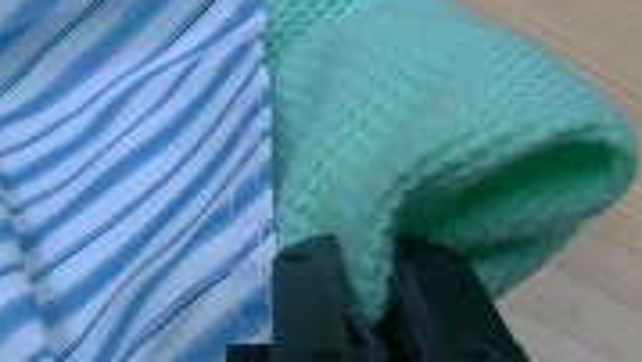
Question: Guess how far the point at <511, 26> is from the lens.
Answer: 213mm.

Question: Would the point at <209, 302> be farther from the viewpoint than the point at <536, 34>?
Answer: No.

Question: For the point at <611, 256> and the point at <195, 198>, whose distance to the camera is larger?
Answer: The point at <611, 256>.

